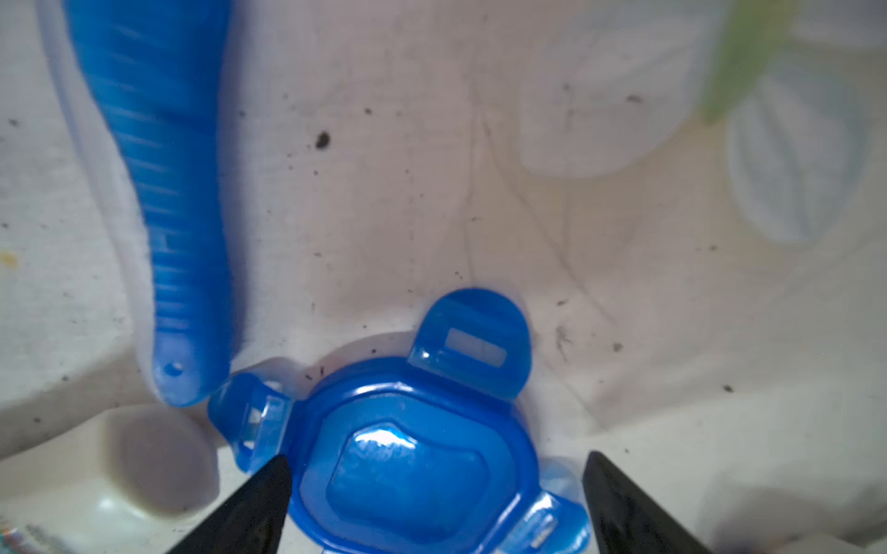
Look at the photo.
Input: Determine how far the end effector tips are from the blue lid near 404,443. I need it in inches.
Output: 0.5 inches from the fingertips.
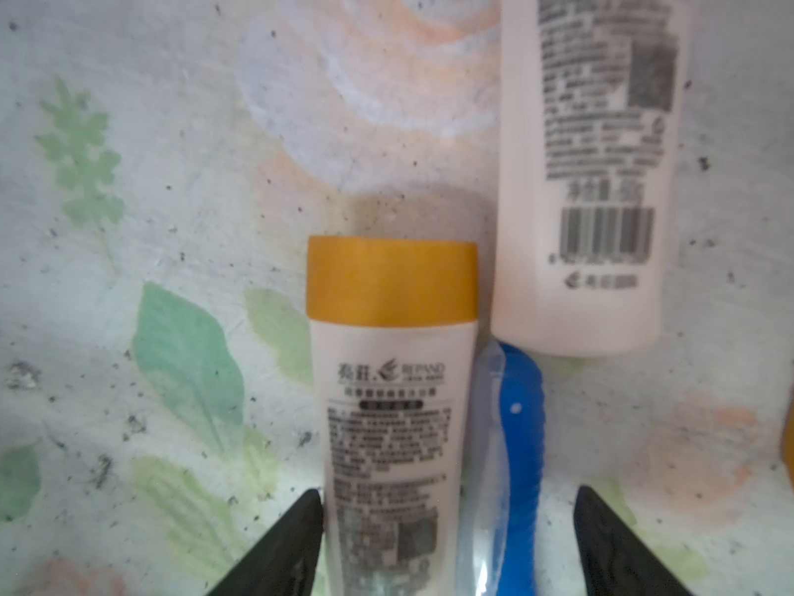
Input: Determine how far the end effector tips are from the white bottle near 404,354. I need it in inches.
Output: 1.9 inches from the fingertips.
